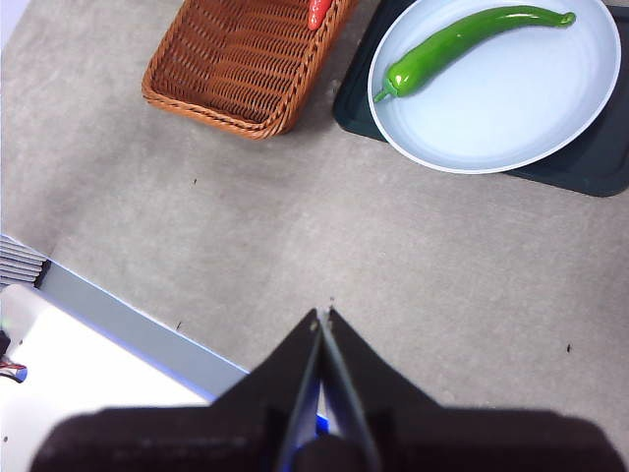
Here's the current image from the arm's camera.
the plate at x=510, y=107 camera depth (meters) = 0.378
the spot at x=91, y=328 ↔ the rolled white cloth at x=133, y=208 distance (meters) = No rolled white cloth in this image.
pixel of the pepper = x=463, y=42
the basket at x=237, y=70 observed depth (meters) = 0.497
